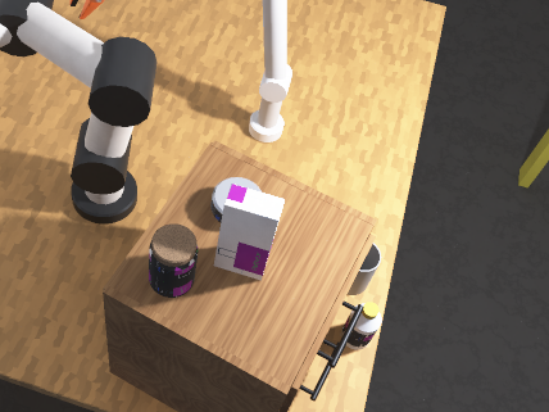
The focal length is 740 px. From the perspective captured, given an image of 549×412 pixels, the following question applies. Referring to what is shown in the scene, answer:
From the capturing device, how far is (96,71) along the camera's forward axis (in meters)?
1.26

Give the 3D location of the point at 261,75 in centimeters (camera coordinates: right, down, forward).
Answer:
(-3.4, -33.1, 186.6)

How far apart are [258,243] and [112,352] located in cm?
39.5

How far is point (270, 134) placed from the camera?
5.638ft

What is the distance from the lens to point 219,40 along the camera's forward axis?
191.4 cm

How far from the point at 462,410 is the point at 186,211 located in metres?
1.43

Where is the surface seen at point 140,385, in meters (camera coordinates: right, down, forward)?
(-0.248, 0.332, 1.346)

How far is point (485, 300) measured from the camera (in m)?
2.52

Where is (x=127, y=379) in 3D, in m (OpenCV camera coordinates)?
(-0.273, 0.323, 1.355)

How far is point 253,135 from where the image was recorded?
5.702ft

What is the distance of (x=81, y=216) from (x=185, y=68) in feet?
1.66

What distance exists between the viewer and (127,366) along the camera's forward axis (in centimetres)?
130.2

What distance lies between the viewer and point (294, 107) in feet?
5.97

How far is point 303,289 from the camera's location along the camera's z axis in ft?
3.81

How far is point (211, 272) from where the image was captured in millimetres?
1153
